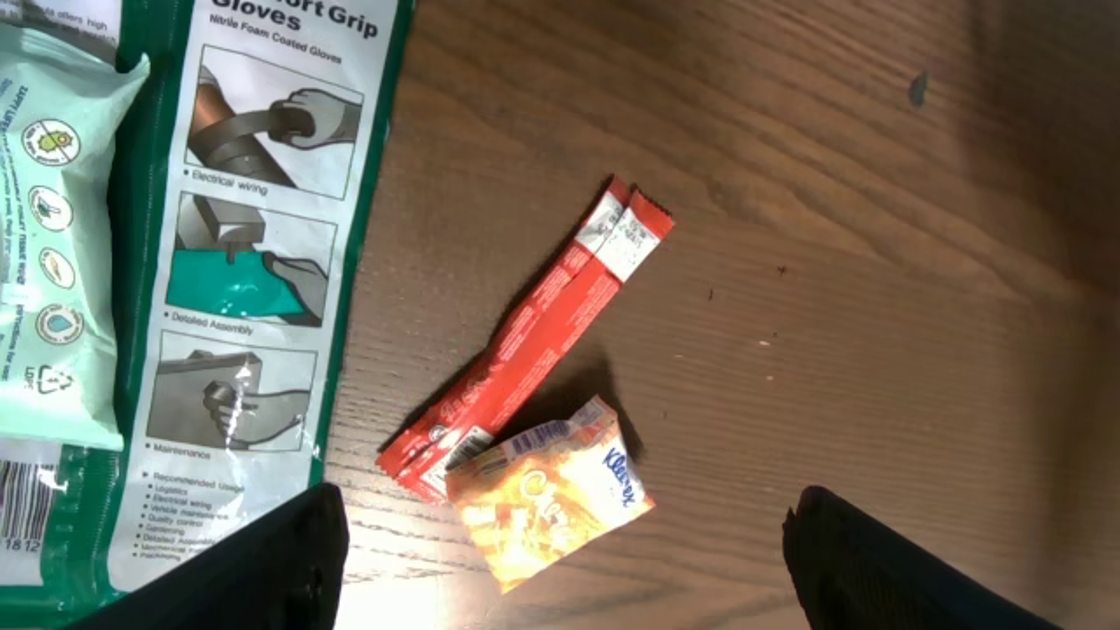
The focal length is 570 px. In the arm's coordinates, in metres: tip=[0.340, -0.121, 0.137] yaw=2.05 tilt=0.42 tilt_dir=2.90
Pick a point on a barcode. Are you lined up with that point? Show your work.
Barcode: pixel (25, 492)
Going straight down, the gripper lands at: (461, 347)
Gap right in the picture ≈ -0.148 m
Gap up in the picture ≈ -0.042 m
Picture right, in the arm's axes = (cos(yaw), sin(yaw)) = (cos(2.05), sin(2.05)) = (-0.461, 0.887)
Picture up, in the arm's axes = (-sin(yaw), cos(yaw)) = (-0.887, -0.461)
Move = gap right × picture right + gap up × picture up = -0.148 × (-0.461, 0.887) + (-0.042) × (-0.887, -0.461) = (0.105, -0.112) m
New position = tip + move = (0.340, -0.121) + (0.105, -0.112) = (0.445, -0.233) m
Distance to move = √(0.105² + (-0.112)²) = 0.154 m
Lined up (within 0.02 m)? 0.154 ≥ 0.02, so no
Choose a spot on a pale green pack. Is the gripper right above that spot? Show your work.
Pale green pack: pixel (67, 95)
Going straight down, the gripper lands at: (461, 347)
Gap right in the picture ≈ -0.112 m
Gap up in the picture ≈ 0.083 m
Picture right, in the arm's axes = (cos(yaw), sin(yaw)) = (cos(2.05), sin(2.05)) = (-0.461, 0.887)
Picture up, in the arm's axes = (-sin(yaw), cos(yaw)) = (-0.887, -0.461)
Move = gap right × picture right + gap up × picture up = -0.112 × (-0.461, 0.887) + 0.083 × (-0.887, -0.461) = (-0.022, -0.138) m
New position = tip + move = (0.340, -0.121) + (-0.022, -0.138) = (0.318, -0.259) m
Distance to move = √((-0.022)² + (-0.138)²) = 0.140 m
Lined up (within 0.02 m)? 0.140 ≥ 0.02, so no
